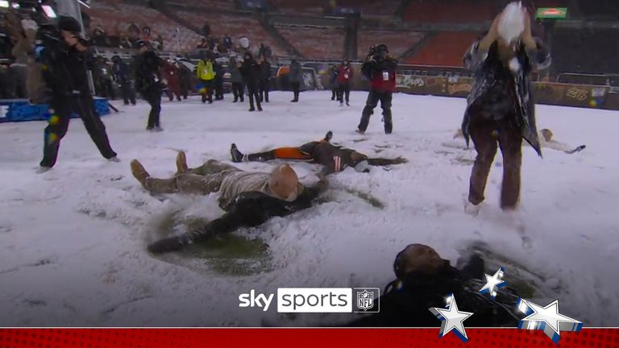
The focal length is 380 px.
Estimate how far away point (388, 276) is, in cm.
315.1
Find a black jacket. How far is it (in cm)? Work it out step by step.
Pixel: (242, 217)
Edges: (148, 249), (326, 186)
Apparent span = sqrt((326 - 148)^2 + (249 - 186)^2) = 189 px
Actual span ≈ 180.9 cm
Depth = focal length * actual span / apparent span = 380 * 180.9 / 189 = 363.7 cm
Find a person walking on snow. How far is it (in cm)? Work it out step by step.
Pixel: (502, 106)
Edges: (475, 214), (513, 3)
Apparent span = sqrt((513 - 475)^2 + (214 - 3)^2) = 214 px
Actual span ≈ 203.7 cm
Depth = focal length * actual span / apparent span = 380 * 203.7 / 214 = 361.7 cm
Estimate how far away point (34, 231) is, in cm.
312.5
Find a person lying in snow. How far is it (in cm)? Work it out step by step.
Pixel: (232, 196)
Edges: (143, 187), (326, 188)
Apparent span = sqrt((326 - 143)^2 + (188 - 187)^2) = 183 px
Actual span ≈ 182.5 cm
Depth = focal length * actual span / apparent span = 380 * 182.5 / 183 = 379.0 cm
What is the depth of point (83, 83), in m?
3.728
